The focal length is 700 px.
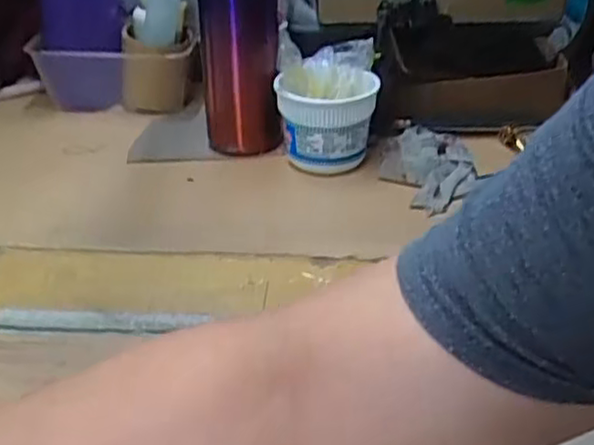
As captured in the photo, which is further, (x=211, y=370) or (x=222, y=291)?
(x=222, y=291)

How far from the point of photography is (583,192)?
0.202 m

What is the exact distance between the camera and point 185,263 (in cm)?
51.4

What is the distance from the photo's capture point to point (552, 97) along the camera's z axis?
0.723 meters

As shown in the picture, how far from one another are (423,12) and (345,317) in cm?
54.3

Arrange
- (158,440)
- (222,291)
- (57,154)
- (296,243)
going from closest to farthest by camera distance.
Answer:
(158,440), (222,291), (296,243), (57,154)

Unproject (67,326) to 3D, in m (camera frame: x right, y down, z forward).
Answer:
(-0.149, 0.068, 0.458)

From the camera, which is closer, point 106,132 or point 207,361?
point 207,361

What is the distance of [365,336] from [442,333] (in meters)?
0.031

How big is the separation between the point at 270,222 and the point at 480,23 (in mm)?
365

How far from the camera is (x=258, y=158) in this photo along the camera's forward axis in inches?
26.45

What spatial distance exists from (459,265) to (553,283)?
0.032 metres

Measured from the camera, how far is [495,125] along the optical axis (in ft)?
2.328

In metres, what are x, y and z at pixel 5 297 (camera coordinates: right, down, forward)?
(-0.199, 0.051, 0.485)

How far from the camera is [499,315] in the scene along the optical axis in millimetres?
215

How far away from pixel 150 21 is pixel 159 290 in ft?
1.267

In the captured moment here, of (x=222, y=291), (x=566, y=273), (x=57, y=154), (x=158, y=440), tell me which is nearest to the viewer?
(x=566, y=273)

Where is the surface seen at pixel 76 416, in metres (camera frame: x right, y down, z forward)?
(-0.080, 0.070, 0.256)

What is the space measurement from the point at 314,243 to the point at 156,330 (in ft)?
0.493

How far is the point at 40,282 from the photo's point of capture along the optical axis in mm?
498

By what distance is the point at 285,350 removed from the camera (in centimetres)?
26.1

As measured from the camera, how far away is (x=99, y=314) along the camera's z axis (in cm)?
46.2

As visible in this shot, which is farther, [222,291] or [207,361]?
[222,291]
